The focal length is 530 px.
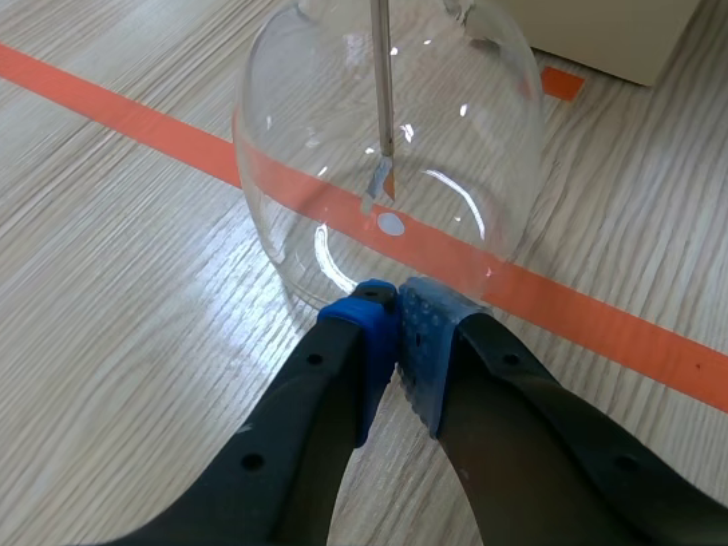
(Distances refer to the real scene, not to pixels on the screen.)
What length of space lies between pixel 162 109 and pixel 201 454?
0.565 feet

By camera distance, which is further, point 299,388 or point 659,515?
point 299,388

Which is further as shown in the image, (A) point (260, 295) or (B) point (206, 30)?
(B) point (206, 30)

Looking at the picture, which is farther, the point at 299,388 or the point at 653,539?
the point at 299,388

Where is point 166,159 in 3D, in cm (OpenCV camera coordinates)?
(-9.0, -5.1, 23.8)

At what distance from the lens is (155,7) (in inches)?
12.03

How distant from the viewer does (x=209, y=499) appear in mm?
69

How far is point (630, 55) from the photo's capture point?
0.778 ft

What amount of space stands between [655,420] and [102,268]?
20.7cm

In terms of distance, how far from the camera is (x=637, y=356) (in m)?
0.176

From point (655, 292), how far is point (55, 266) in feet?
0.755

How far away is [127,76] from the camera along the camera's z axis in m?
0.273

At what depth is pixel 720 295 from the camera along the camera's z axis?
0.186 m

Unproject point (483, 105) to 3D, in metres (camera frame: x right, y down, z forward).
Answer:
(0.031, -0.044, 0.139)

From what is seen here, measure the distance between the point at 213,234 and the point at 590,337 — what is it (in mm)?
148

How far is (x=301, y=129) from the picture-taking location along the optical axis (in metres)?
0.133

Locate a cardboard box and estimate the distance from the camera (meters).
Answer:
[593,4], 0.230 meters

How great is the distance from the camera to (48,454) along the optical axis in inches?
6.67
